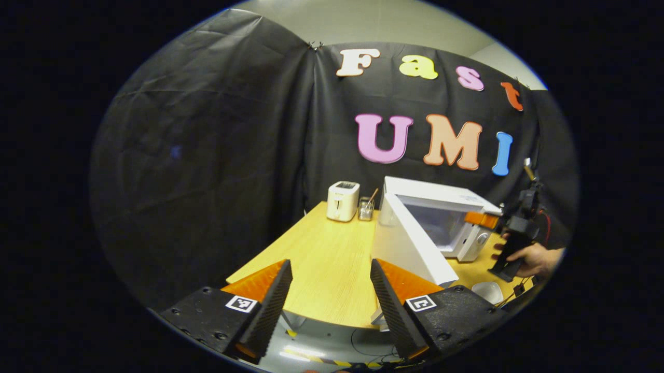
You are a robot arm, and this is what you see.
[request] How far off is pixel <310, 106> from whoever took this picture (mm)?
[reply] 858
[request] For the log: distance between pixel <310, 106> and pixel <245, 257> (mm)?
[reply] 984
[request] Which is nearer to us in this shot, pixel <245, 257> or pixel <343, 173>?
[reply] pixel <245, 257>
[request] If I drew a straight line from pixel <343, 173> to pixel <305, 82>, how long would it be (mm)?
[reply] 674
